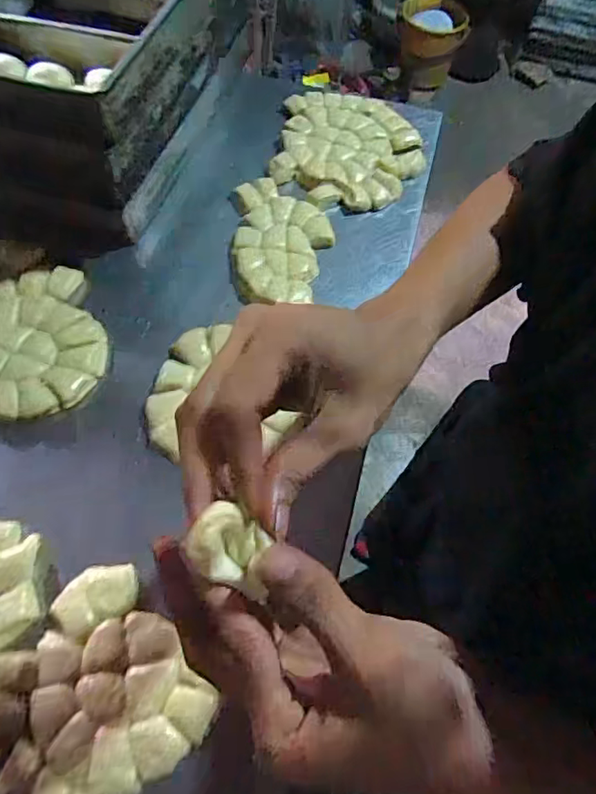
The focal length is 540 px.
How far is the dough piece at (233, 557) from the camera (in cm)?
21.8
